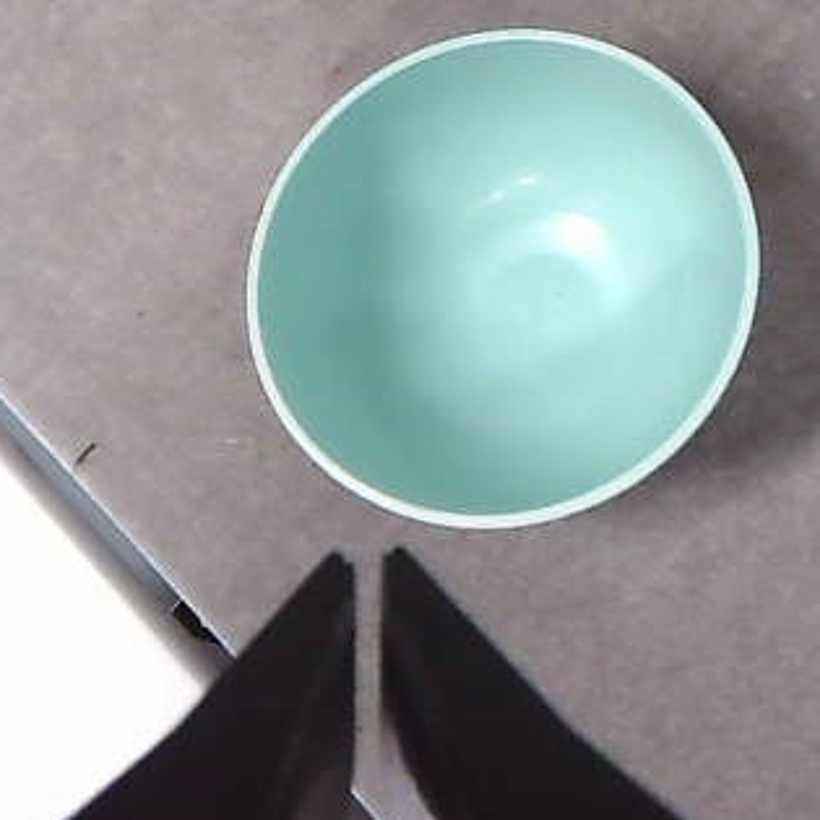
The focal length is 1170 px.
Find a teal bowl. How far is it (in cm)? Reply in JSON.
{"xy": [503, 274], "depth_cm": 32.2}
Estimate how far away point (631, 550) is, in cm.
29.5
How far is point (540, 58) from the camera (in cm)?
28.2
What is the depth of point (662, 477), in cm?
29.8
